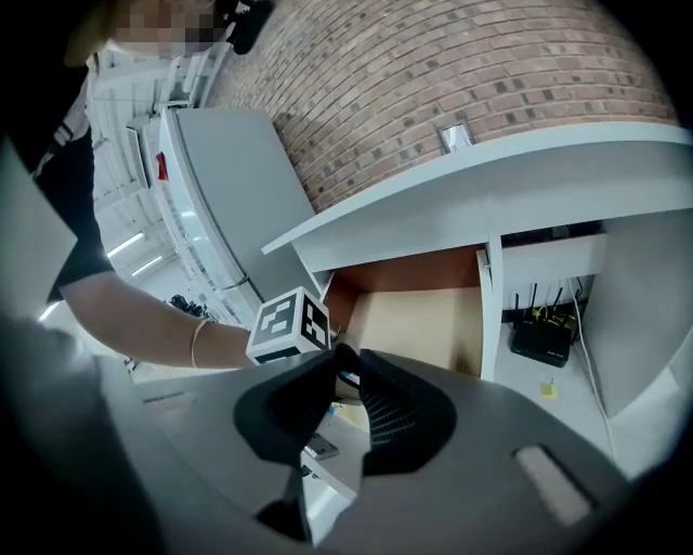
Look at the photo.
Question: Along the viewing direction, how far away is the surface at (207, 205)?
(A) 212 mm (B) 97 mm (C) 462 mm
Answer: (C)

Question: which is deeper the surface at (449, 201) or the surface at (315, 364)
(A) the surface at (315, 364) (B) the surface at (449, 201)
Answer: (B)

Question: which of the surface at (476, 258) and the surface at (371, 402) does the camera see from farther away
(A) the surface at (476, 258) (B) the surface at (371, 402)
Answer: (A)

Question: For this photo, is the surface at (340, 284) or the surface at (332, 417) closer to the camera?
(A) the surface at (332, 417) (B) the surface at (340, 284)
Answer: (A)

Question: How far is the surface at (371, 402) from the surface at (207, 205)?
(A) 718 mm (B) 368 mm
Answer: (A)

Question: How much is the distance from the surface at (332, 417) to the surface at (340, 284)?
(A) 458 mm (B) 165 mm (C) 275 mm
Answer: (C)

